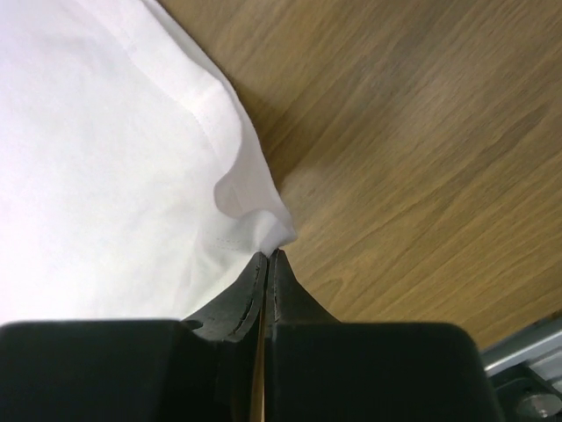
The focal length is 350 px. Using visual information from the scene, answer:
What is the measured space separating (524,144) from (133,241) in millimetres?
205

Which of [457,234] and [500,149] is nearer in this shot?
[500,149]

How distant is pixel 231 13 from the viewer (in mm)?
144

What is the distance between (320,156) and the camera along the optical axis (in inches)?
6.86

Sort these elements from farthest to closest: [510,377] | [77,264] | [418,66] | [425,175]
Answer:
[510,377], [77,264], [425,175], [418,66]

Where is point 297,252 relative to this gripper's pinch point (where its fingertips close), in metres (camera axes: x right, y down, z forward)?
(0.014, 0.004, 0.057)

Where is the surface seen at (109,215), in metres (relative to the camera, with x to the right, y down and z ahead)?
(-0.093, 0.001, 0.185)

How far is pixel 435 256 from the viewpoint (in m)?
0.200

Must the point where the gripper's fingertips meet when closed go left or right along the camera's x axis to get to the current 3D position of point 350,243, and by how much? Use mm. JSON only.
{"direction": "right", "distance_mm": 44}

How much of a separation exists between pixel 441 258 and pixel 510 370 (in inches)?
5.38

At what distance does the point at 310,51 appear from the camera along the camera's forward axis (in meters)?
0.150

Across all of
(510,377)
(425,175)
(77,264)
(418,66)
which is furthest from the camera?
(510,377)

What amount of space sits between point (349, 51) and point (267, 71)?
0.121 feet

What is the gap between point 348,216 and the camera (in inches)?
7.52

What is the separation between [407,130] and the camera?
6.48 inches

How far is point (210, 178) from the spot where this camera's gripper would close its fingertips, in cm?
4.9

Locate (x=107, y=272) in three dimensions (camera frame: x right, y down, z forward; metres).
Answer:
(-0.103, 0.035, 0.203)

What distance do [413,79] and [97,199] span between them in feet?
0.544

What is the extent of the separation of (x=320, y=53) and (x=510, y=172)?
0.111m

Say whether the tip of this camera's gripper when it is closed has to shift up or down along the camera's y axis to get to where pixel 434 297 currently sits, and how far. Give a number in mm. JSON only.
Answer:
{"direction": "down", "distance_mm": 33}

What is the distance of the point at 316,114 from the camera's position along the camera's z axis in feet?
0.537

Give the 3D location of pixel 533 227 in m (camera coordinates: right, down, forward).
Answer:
(0.136, 0.007, 0.186)

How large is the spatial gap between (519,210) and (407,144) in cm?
7.4

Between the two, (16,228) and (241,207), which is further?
(16,228)

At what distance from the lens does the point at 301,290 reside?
97 millimetres

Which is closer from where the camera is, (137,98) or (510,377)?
(137,98)

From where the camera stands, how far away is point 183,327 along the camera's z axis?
0.036m
